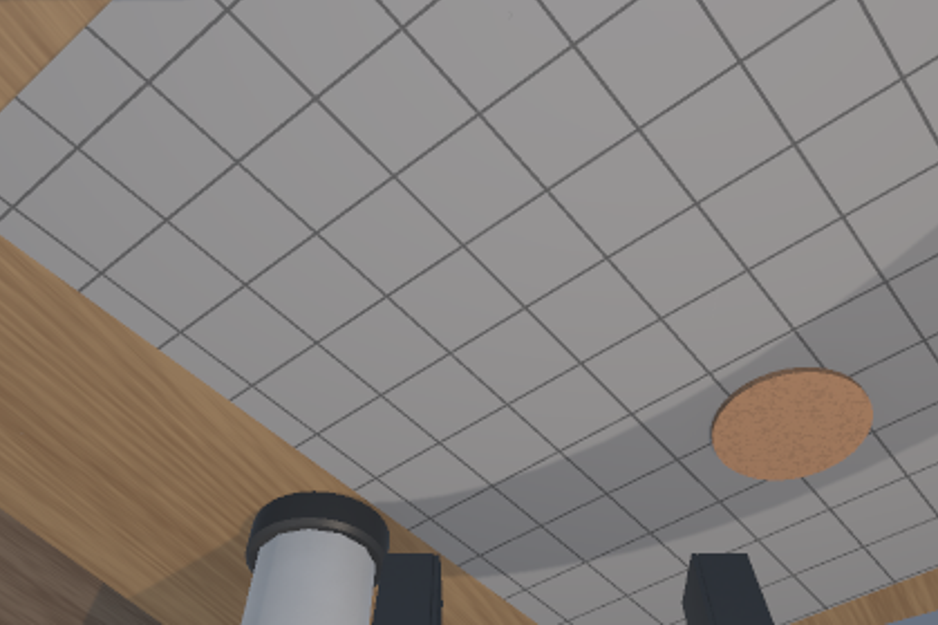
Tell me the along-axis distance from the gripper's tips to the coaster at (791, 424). around 266 millimeters
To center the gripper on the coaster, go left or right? right
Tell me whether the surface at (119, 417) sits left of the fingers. yes
